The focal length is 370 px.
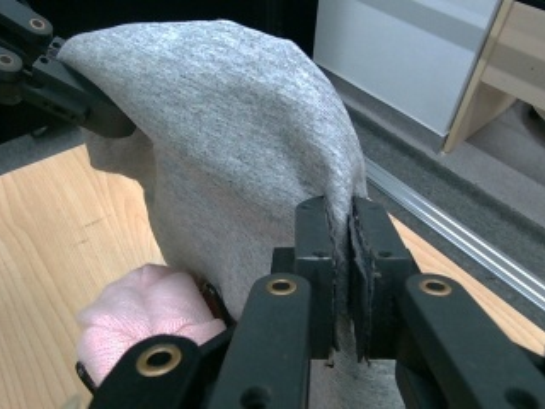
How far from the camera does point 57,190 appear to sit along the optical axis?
48.5cm

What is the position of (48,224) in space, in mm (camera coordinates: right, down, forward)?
(-256, 22, 448)

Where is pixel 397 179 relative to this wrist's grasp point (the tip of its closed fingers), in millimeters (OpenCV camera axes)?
(435, -96, 1195)

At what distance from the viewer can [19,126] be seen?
1.389 metres

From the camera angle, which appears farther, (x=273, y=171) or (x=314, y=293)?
(x=273, y=171)

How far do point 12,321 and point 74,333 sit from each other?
0.062 m

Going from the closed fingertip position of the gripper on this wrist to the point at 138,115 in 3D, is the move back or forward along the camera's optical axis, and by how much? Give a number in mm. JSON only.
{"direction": "forward", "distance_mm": 26}

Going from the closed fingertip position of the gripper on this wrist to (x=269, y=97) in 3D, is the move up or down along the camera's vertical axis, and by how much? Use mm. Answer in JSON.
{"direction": "up", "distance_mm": 37}

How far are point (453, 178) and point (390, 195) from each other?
268 millimetres

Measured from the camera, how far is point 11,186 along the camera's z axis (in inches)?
19.24

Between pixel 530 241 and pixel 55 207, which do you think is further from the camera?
pixel 530 241

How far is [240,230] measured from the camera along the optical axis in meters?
0.140

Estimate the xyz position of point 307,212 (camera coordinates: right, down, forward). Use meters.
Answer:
(0.009, 0.002, 0.093)

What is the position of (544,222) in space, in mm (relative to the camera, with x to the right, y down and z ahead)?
(917, 61, 1166)

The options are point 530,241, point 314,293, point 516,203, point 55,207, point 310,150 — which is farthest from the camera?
point 516,203

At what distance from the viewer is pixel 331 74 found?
1.691 meters

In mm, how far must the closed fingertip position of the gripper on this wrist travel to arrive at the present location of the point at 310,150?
24

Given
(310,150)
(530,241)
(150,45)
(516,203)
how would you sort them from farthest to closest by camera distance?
1. (516,203)
2. (530,241)
3. (150,45)
4. (310,150)

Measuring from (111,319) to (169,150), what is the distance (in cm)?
7.5

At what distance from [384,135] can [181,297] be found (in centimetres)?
144.7

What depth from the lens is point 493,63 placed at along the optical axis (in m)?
1.127

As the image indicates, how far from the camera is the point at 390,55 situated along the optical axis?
54.57 inches

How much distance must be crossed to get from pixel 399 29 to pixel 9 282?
136.2 centimetres

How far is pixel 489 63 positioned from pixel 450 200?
0.463m

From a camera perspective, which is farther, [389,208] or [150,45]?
[389,208]

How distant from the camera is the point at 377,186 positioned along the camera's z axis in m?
1.308

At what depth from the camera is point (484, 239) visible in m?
1.129
